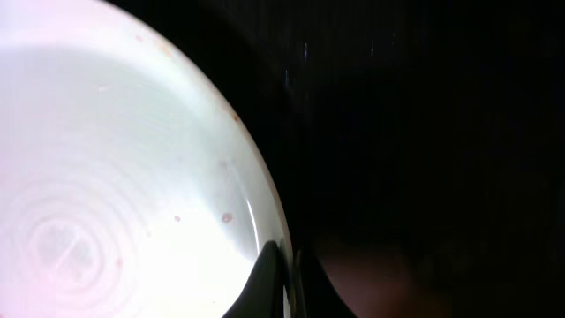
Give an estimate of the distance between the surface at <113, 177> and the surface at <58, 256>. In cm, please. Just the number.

4

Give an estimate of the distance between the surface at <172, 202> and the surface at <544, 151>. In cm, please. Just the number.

12

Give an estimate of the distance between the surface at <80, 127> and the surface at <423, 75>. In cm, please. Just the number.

11

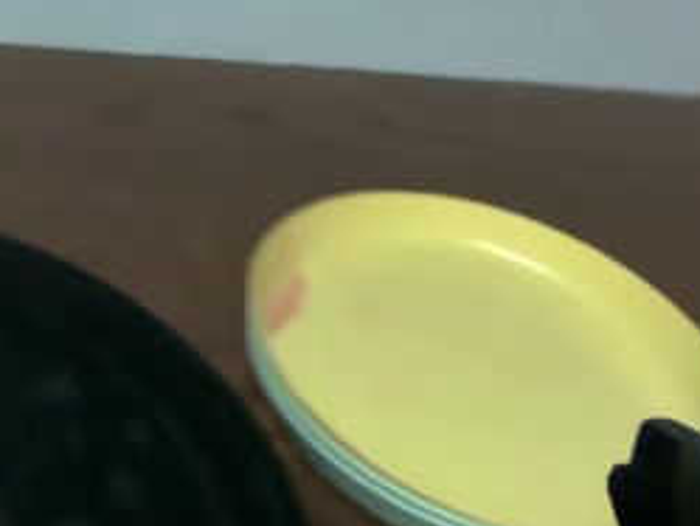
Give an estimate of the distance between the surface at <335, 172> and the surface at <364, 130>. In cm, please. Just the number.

6

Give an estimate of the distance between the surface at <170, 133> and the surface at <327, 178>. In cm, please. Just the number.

9

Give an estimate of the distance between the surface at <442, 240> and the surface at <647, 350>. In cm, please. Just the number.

9

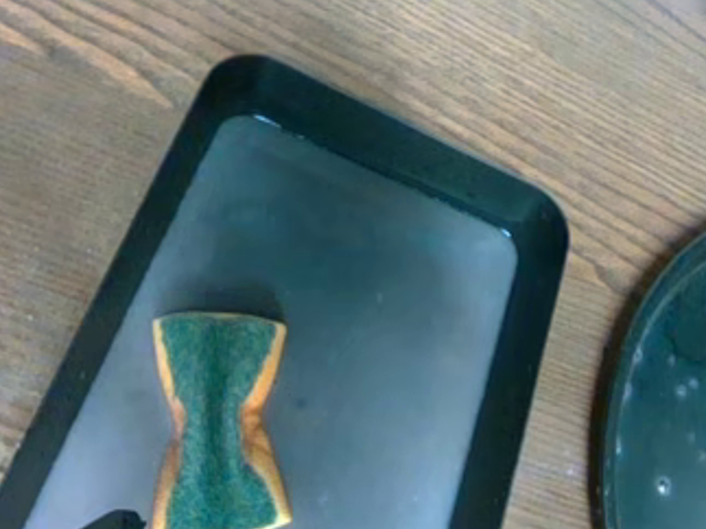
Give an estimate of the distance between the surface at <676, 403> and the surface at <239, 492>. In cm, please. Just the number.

24

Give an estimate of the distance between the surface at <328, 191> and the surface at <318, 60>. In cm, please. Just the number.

8

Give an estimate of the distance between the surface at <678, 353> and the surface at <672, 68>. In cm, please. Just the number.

20

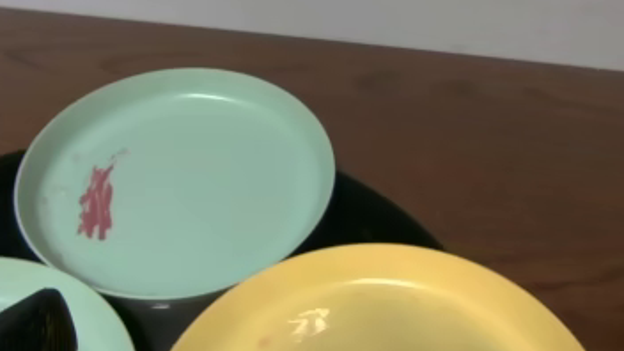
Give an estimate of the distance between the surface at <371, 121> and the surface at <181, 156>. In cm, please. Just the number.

17

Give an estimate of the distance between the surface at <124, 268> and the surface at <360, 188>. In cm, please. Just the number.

15

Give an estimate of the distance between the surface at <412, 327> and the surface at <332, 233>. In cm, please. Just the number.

8

